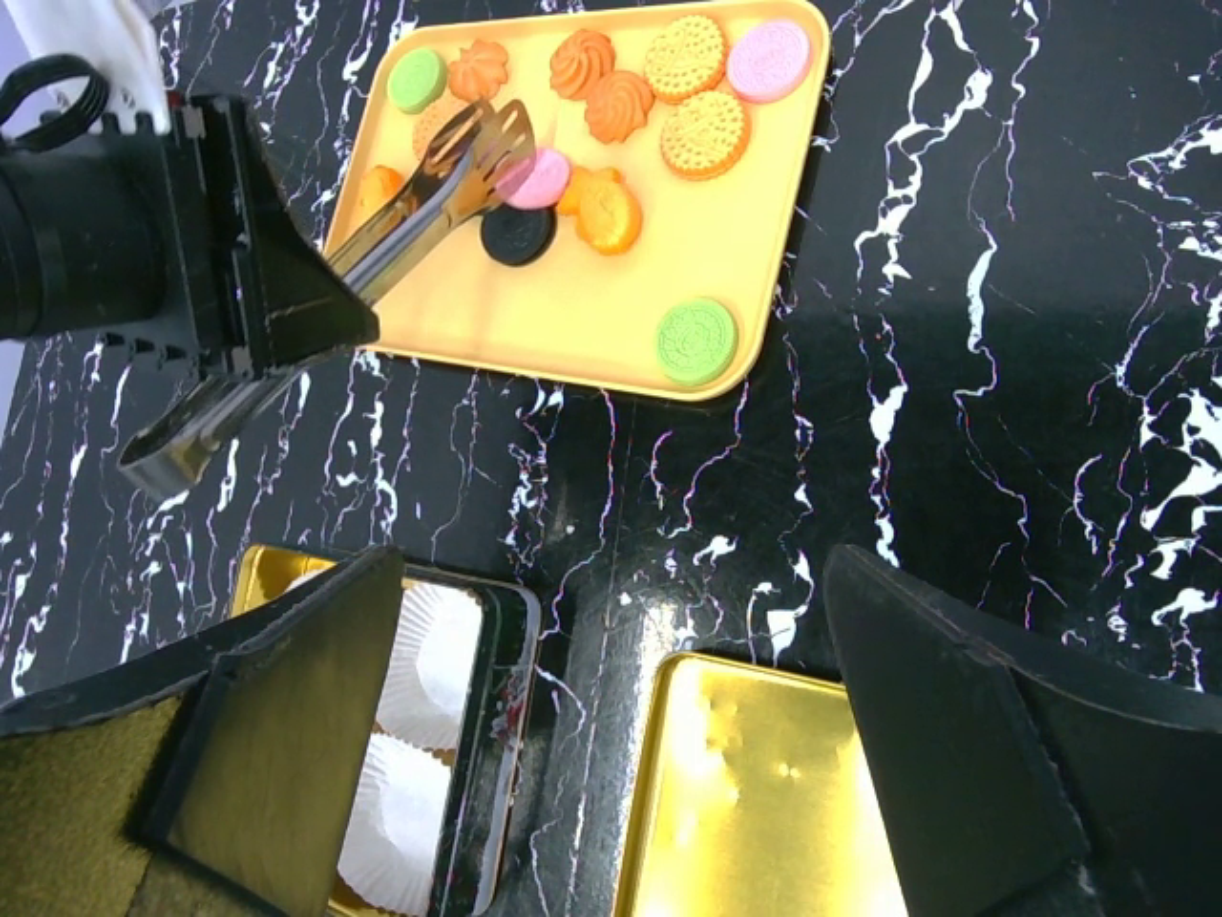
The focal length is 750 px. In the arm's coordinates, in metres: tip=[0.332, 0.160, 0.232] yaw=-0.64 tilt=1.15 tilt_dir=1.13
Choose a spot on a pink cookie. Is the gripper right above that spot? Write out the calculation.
Pink cookie: pixel (539, 176)
Spot straight below the gripper: (814, 610)
Offset right in the picture ≈ -0.130 m
Offset up in the picture ≈ 0.243 m
Picture right, in the arm's axes = (cos(yaw), sin(yaw)) = (cos(-0.64), sin(-0.64)) = (0.802, -0.597)
Picture up, in the arm's axes = (-sin(yaw), cos(yaw)) = (0.597, 0.802)
Move = offset right × picture right + offset up × picture up = -0.130 × (0.802, -0.597) + 0.243 × (0.597, 0.802) = (0.041, 0.272) m
New position = tip + move = (0.332, 0.160) + (0.041, 0.272) = (0.373, 0.432) m
Distance to move = √(0.041² + 0.272²) = 0.275 m
Lined up (within 0.02 m)? 0.275 ≥ 0.02, so no
